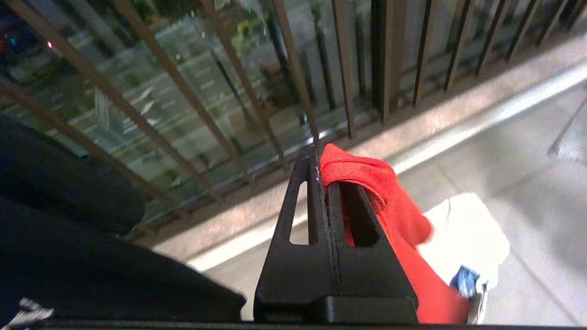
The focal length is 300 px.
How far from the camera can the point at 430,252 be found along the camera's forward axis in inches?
30.33

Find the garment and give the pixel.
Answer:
[403, 220]

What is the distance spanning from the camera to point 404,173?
4.071 ft
